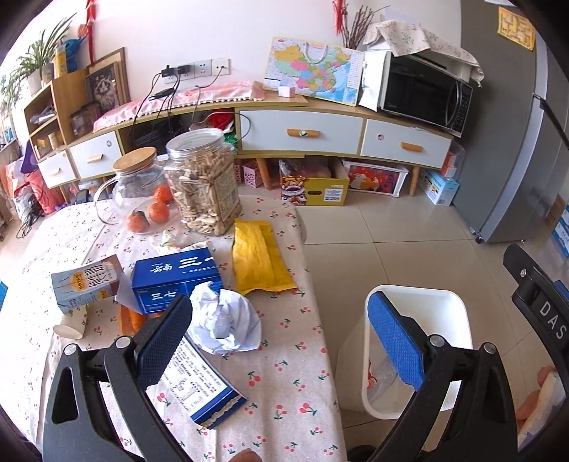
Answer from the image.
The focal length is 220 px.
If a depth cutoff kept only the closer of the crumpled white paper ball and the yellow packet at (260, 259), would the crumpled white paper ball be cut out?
no

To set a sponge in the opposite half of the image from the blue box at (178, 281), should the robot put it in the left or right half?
right

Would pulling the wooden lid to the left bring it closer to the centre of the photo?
no

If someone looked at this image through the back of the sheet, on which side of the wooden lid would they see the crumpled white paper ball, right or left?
left

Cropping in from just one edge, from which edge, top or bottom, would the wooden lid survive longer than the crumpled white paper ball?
bottom

